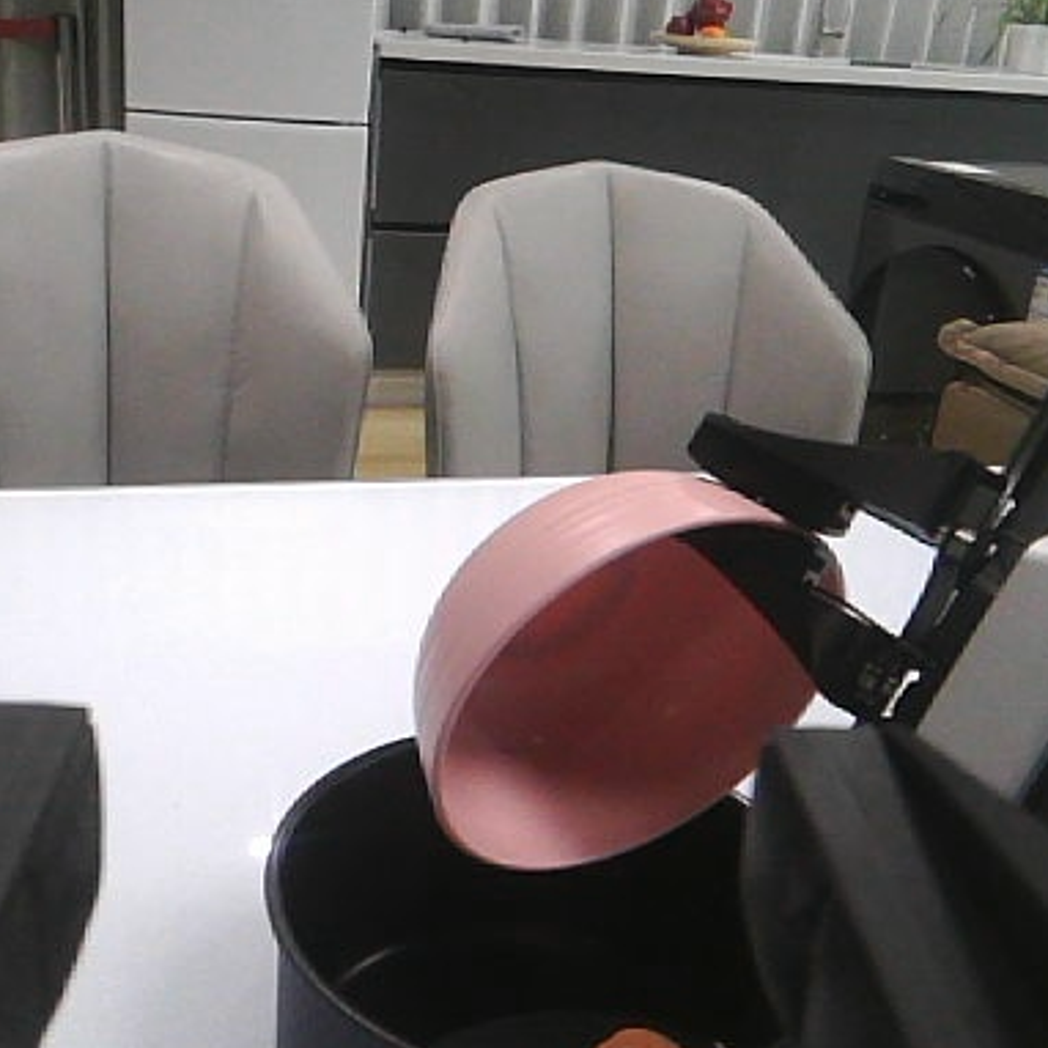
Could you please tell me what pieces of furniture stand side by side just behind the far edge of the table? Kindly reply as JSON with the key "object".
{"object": "grey upholstered chairs"}
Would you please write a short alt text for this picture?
Robot gripper tilting a pink bowl over a dark pot
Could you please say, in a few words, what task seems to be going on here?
Emptying a bowl into a pot
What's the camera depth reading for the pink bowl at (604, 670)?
41.9 cm
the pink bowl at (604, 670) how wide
12.5 cm
